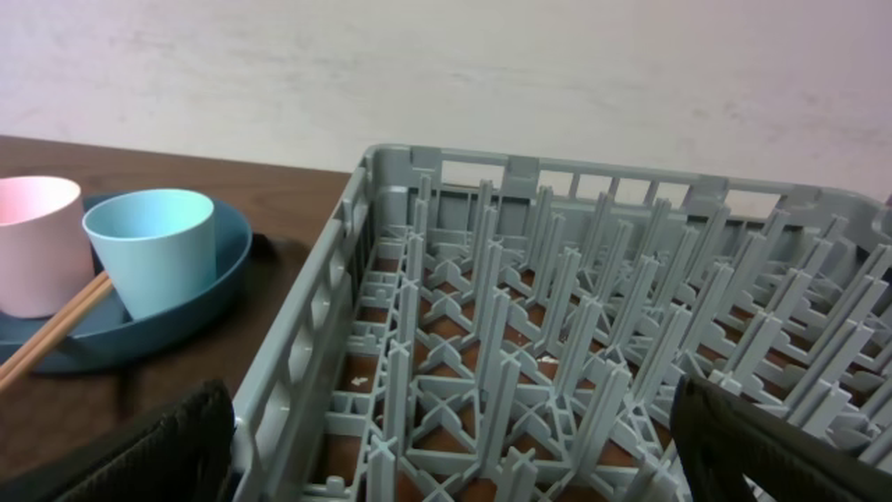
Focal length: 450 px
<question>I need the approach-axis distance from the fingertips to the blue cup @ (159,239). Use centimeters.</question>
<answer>17.9 cm</answer>
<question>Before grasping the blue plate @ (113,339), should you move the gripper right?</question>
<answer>no</answer>
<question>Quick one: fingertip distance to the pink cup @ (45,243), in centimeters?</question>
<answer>32.4 cm</answer>
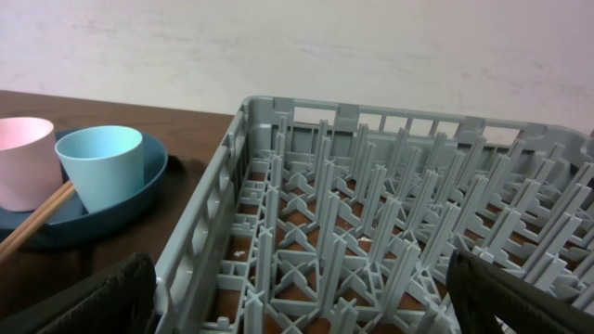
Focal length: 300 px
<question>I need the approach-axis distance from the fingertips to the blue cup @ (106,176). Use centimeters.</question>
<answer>18.2 cm</answer>
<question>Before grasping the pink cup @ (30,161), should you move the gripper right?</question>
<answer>no</answer>
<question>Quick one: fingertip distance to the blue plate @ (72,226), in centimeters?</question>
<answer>26.1 cm</answer>
